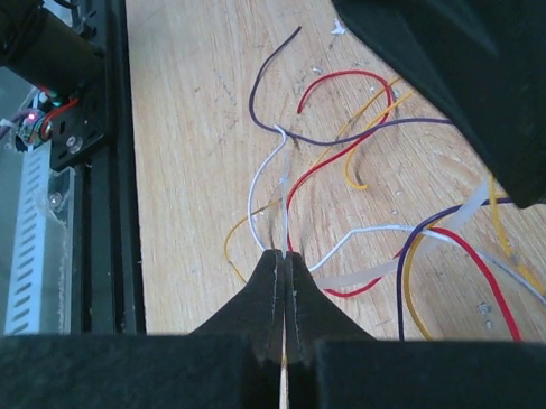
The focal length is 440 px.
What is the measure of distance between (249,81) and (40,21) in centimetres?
18.9

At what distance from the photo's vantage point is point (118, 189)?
0.35 meters

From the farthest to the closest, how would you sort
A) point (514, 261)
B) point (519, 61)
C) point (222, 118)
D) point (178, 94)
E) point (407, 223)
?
1. point (178, 94)
2. point (222, 118)
3. point (407, 223)
4. point (514, 261)
5. point (519, 61)

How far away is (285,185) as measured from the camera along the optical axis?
26.5cm

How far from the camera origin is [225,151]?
30.3 cm

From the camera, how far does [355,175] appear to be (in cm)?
24.2

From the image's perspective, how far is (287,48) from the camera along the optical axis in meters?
0.32

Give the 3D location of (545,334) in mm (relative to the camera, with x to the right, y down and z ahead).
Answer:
(108, 51, 166)

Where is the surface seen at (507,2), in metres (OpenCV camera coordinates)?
(0.045, -0.039, 0.082)

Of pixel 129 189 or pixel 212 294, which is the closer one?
pixel 212 294

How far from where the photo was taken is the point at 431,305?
0.19 m

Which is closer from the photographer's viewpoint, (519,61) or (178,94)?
(519,61)

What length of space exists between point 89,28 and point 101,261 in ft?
0.89

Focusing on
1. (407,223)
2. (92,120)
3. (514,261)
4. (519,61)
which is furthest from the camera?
(92,120)

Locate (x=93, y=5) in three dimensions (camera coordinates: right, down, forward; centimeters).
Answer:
(-20.1, -22.4, 50.5)

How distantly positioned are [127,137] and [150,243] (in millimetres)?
110

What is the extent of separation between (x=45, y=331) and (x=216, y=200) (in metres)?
0.16

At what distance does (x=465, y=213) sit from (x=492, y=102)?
11.5cm

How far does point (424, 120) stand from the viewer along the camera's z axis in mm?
234

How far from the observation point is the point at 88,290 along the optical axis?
12.38 inches

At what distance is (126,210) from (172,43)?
0.16 meters

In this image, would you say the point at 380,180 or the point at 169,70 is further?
the point at 169,70

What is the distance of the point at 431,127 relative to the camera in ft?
0.76
